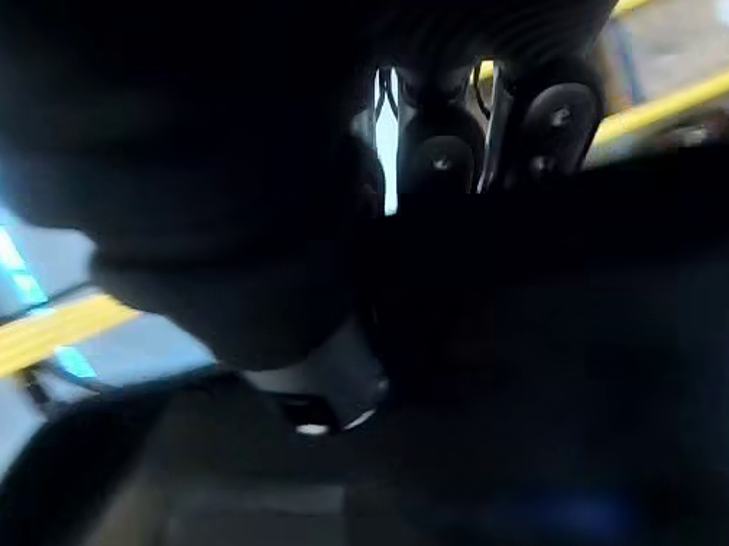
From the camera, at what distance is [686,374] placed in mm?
80

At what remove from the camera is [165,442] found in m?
0.10

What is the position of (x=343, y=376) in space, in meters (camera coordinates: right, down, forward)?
(-0.004, 0.020, 0.084)

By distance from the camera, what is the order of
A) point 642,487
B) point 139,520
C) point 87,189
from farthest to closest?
point 139,520, point 642,487, point 87,189

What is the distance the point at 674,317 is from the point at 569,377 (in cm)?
2.4

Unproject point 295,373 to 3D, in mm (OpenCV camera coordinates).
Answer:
(-13, 19, 82)

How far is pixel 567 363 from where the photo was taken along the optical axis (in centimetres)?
8.5

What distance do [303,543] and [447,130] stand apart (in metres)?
0.09

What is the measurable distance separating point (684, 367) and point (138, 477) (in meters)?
0.12

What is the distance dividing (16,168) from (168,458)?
76 mm

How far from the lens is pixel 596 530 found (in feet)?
0.25

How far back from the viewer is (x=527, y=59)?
0.07 meters

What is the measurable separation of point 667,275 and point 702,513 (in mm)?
44

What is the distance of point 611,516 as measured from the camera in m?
0.07

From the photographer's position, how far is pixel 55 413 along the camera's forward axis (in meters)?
0.12

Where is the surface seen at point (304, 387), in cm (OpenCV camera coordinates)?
(-1.1, 2.2, 8.4)

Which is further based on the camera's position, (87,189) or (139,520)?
(139,520)

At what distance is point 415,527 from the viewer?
0.277 feet

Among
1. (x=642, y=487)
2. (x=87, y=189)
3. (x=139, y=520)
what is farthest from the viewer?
(x=139, y=520)

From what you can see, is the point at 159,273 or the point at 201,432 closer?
the point at 159,273

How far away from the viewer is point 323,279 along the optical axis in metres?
0.07

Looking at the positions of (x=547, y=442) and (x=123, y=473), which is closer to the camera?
(x=547, y=442)
